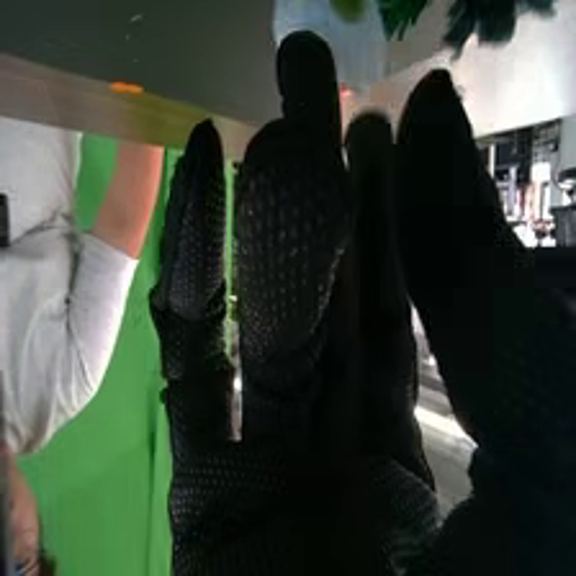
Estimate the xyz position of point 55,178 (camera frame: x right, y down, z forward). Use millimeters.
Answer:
(-439, -113, 538)

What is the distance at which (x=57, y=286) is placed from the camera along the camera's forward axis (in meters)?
0.534

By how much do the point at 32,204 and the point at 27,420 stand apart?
0.229 meters

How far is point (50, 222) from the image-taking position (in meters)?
0.537

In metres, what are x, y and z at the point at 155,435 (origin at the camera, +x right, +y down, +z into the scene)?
(-0.512, 0.319, 1.098)

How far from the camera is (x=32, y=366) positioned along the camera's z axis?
529 mm

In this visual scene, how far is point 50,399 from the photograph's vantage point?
54.9cm

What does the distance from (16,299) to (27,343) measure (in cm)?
4.7

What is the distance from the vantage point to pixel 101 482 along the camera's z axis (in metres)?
1.029

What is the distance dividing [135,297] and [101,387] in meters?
0.201

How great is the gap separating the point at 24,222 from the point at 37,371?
6.08 inches

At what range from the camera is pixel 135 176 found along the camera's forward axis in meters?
0.506

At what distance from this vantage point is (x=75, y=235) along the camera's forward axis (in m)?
0.566

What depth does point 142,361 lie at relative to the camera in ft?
3.405

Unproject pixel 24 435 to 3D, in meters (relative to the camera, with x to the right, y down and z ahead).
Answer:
(-0.506, 0.160, 0.549)

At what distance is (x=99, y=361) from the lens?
564 millimetres
